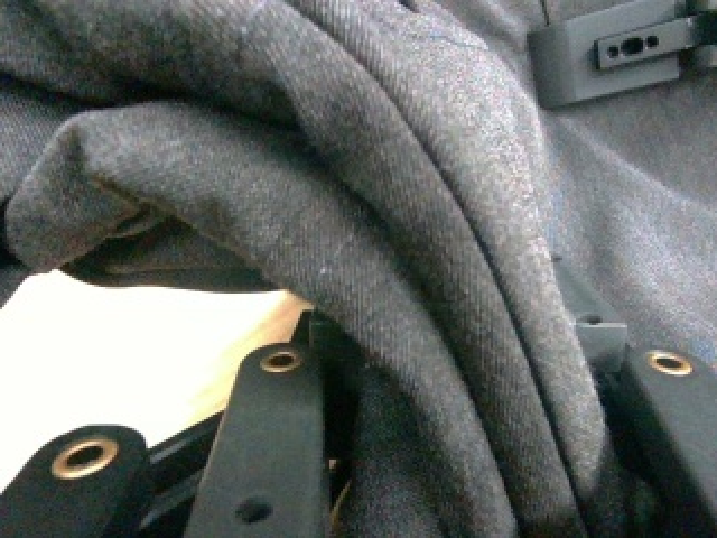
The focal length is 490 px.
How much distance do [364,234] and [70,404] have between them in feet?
0.527

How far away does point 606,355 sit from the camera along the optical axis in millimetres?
76

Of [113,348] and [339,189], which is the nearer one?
[339,189]

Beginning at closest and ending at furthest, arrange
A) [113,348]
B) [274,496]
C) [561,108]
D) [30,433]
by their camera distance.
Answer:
1. [274,496]
2. [561,108]
3. [30,433]
4. [113,348]

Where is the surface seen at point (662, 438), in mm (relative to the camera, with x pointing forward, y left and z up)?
(58, -38, -21)

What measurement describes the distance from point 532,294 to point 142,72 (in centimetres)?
5.9

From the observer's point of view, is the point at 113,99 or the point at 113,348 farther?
the point at 113,348

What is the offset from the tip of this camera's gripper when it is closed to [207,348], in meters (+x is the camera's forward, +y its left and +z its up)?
(0.086, 0.079, -0.024)

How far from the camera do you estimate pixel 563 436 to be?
0.063 meters

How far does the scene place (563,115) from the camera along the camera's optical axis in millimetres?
139

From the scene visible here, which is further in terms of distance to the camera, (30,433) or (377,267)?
(30,433)

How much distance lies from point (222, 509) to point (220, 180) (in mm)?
39

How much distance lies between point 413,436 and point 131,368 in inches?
6.03

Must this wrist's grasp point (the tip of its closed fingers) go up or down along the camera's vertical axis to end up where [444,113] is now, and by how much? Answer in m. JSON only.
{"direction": "up", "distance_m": 0.027}

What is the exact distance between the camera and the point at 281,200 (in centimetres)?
6.4

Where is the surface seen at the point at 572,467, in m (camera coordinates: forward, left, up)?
(0.063, -0.029, -0.027)

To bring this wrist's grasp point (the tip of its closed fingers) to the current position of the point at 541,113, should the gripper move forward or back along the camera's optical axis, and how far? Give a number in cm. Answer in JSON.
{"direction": "forward", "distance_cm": 2.8}

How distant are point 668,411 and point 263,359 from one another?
58 mm

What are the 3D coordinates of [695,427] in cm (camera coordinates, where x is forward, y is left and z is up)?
(5.7, -4.2, -2.0)

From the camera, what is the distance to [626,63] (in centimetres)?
12.4

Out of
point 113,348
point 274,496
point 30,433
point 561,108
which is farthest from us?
point 113,348

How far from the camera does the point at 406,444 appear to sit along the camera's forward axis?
0.219ft

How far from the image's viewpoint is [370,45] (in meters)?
0.061

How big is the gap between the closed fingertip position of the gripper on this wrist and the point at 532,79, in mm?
77

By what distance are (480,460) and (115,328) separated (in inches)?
6.81

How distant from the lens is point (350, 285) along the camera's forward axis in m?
0.063

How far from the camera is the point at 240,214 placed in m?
0.065
